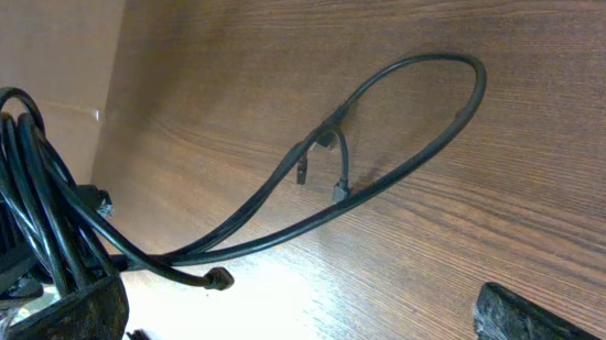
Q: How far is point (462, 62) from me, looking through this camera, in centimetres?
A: Looks like 27.8 cm.
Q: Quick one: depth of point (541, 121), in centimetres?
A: Roughly 23.8 cm.
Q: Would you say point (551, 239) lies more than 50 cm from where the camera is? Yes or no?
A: no
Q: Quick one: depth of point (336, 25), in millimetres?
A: About 369 mm from the camera.
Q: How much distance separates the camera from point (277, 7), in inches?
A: I'd say 17.2 in.
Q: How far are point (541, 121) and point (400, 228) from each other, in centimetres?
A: Somewhere around 12.8 cm.
